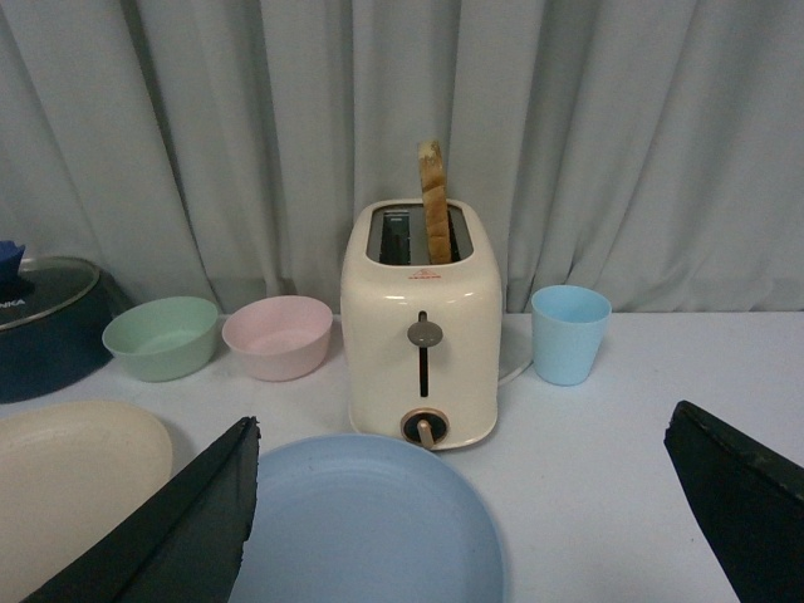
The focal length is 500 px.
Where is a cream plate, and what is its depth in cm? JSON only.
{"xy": [82, 464], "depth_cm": 42.4}
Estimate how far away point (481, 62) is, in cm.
44.7
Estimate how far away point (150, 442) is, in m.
0.430
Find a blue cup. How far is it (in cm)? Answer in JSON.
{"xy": [573, 342], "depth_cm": 47.5}
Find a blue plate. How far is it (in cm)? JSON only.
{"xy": [364, 518], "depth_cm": 37.3}
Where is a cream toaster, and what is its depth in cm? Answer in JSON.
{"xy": [422, 320], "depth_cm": 35.3}
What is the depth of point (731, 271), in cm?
57.9
